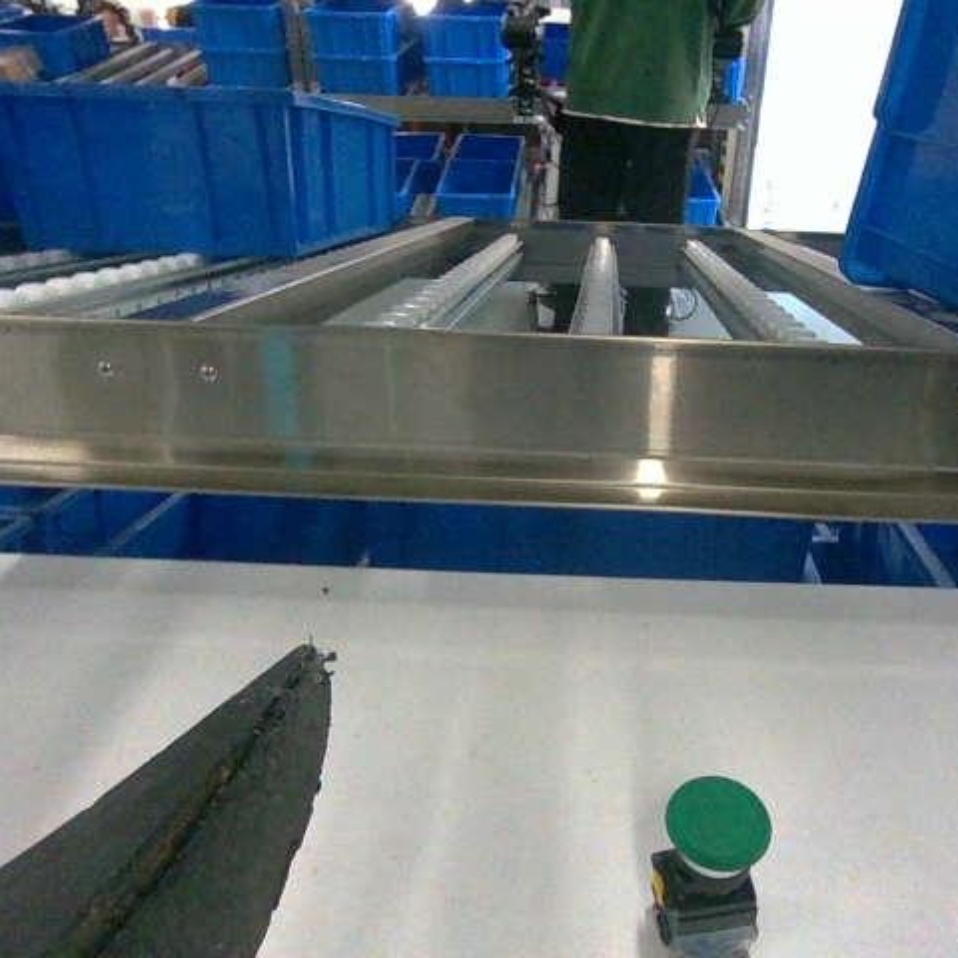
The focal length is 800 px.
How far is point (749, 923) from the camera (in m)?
0.290
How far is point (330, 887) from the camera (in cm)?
33.4
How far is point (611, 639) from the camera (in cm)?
47.2
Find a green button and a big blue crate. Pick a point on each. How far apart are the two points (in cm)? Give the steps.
Green button: at (717, 819), depth ≈ 28.5 cm
Big blue crate: at (238, 170), depth ≈ 87.2 cm
Offset in the image plane ≈ 63.3 cm
Depth offset = 87.2 - 28.5 = 58.7 cm
Total distance = sqrt(offset in the image plane^2 + depth offset^2) = sqrt(63.3^2 + 58.7^2) = 86.3 cm
